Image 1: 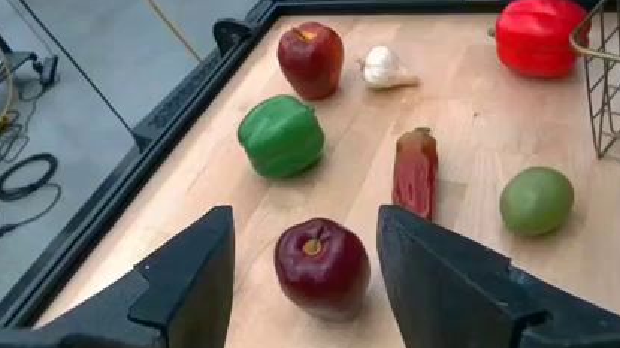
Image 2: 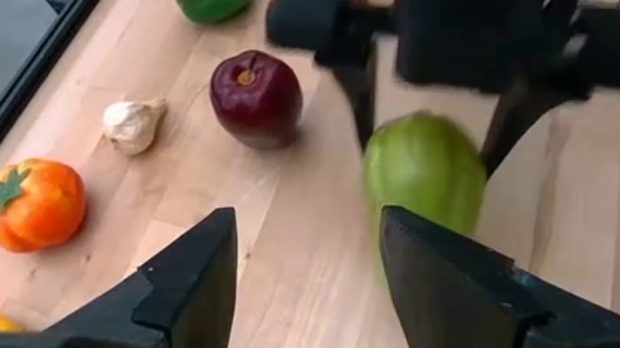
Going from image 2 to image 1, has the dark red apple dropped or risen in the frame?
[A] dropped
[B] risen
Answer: A
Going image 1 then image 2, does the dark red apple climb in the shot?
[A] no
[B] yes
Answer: B
